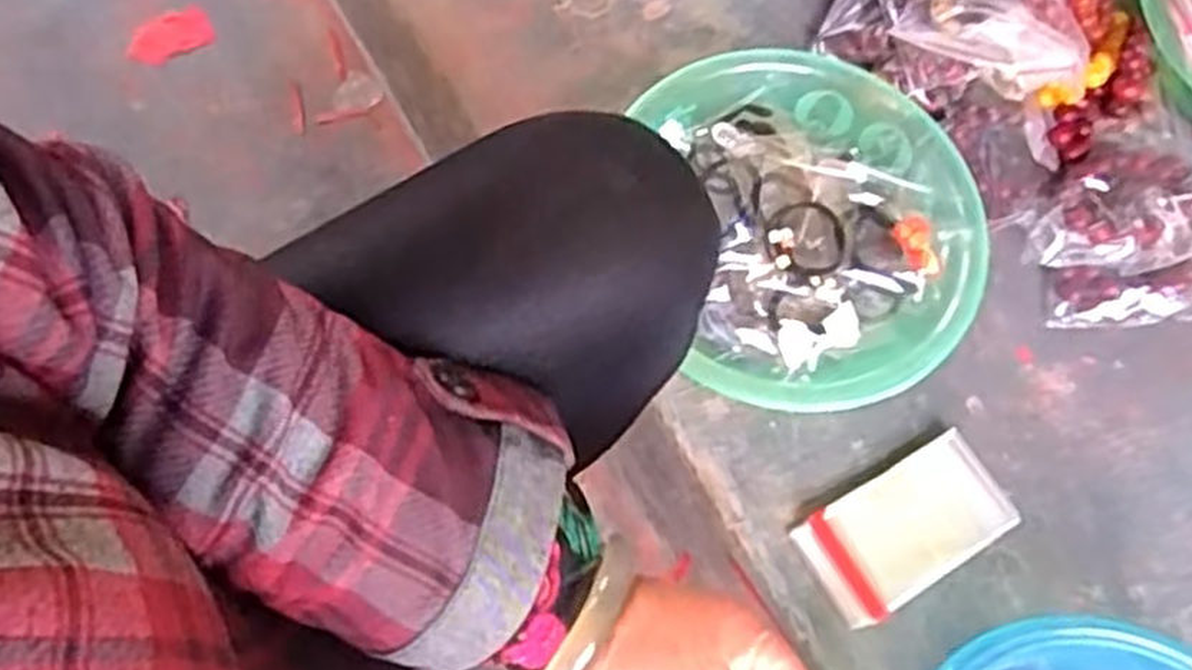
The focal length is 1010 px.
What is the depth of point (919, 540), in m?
0.600
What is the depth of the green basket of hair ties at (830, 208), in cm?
65.5
